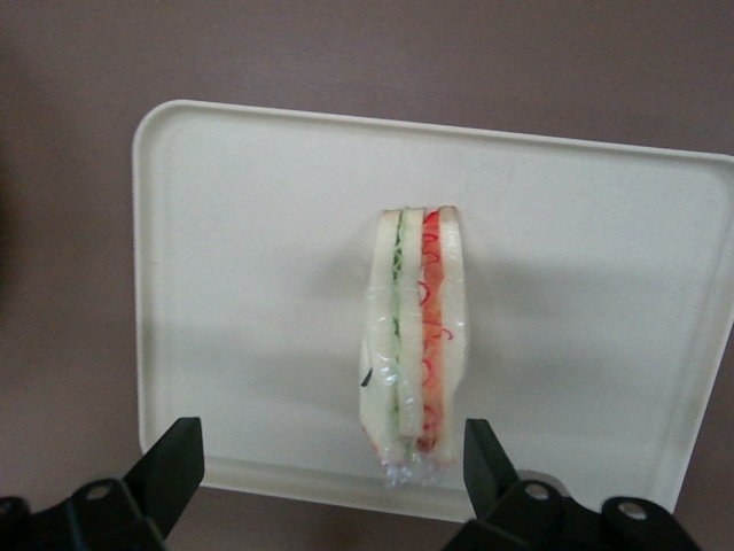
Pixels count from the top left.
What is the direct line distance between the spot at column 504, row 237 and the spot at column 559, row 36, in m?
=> 0.117
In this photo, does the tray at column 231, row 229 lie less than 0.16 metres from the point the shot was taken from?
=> no
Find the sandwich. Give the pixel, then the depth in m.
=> column 413, row 340, 0.233 metres
